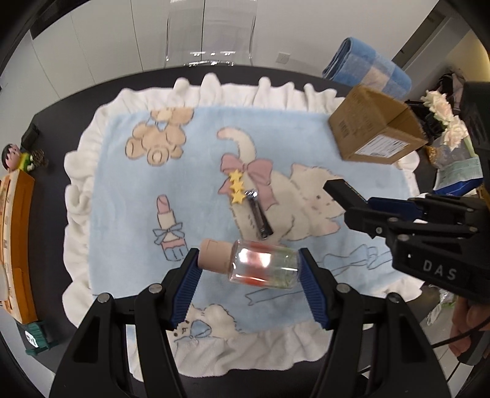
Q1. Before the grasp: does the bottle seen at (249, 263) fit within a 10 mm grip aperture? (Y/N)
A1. N.

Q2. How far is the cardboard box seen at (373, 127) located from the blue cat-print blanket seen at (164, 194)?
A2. I get 326 mm.

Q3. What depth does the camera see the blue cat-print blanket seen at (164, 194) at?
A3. Looks like 240 mm.

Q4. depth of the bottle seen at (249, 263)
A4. Depth: 94 mm.

